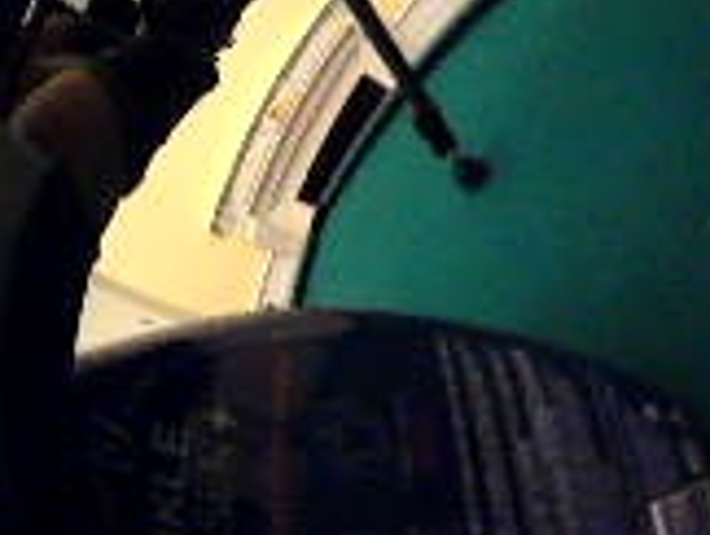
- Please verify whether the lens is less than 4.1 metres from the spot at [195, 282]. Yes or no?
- Yes
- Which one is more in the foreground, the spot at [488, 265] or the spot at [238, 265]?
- The spot at [488, 265]
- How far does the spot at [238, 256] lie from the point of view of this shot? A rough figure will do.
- 2.8 metres
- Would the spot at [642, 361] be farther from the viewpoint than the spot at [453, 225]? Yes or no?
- No
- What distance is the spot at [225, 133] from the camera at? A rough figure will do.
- 2.4 metres
